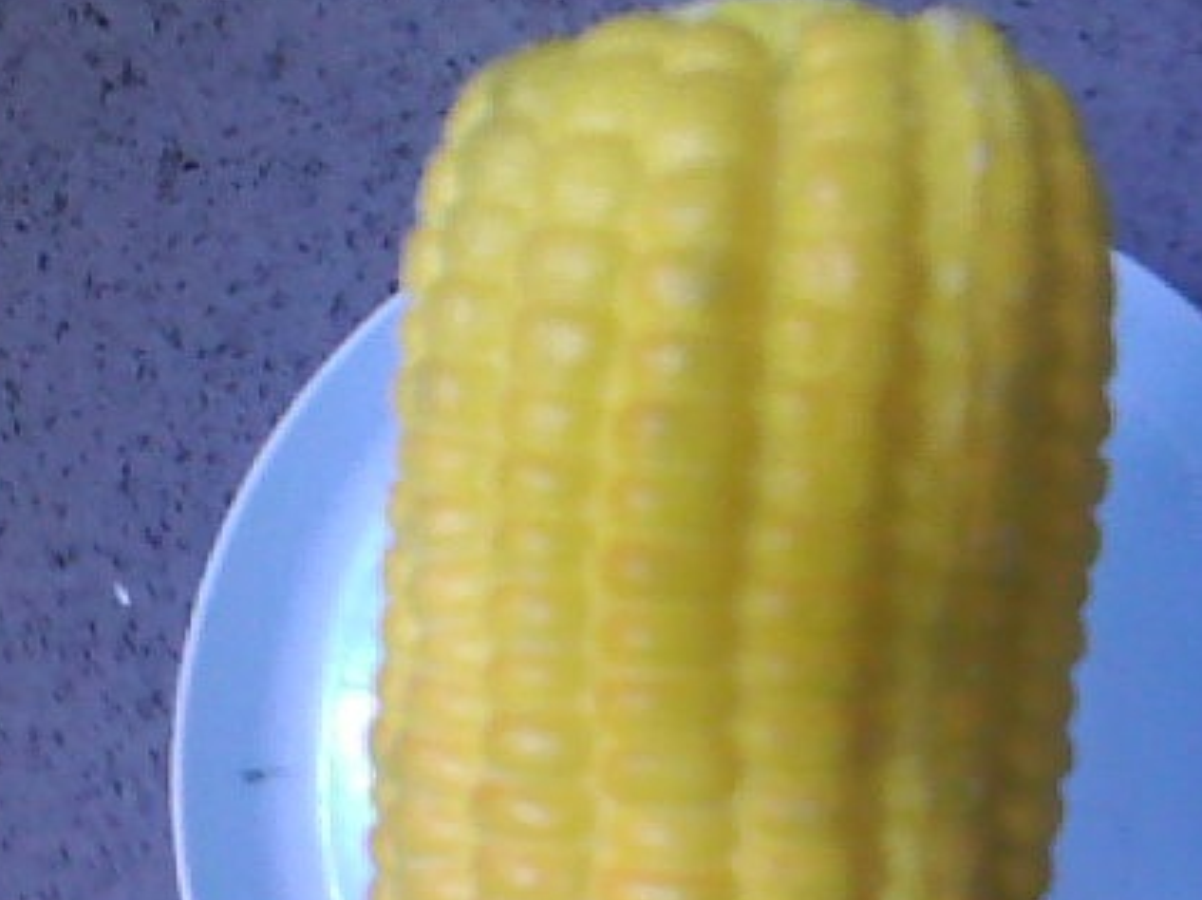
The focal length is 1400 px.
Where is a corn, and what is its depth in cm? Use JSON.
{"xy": [759, 266], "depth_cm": 7.7}
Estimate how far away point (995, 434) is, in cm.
7.9
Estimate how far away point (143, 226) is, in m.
0.25
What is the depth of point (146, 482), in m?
0.25
